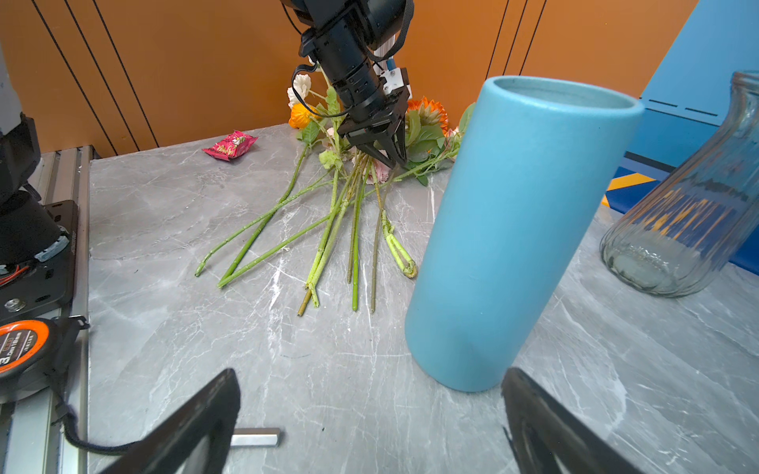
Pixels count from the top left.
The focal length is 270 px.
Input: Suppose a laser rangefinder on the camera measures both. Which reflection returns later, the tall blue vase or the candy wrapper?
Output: the candy wrapper
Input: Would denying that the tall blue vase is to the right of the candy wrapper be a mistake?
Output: yes
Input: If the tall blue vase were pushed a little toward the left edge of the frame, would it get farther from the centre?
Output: no
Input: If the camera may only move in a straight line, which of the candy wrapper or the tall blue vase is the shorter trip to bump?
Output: the tall blue vase
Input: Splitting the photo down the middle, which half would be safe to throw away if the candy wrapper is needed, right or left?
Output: right
